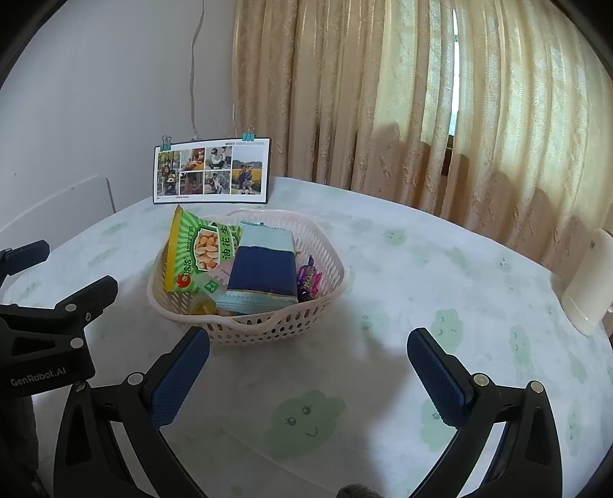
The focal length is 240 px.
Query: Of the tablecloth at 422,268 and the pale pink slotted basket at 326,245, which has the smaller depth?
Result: pale pink slotted basket
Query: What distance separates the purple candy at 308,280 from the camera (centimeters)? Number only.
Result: 21.0
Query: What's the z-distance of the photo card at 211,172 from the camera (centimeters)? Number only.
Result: 46.5
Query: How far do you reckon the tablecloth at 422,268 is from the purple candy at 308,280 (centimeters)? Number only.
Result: 20.7
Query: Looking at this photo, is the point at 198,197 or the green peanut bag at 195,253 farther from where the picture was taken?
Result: point at 198,197
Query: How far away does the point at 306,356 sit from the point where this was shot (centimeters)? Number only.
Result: 19.9
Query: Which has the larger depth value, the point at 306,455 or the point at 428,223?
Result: point at 428,223
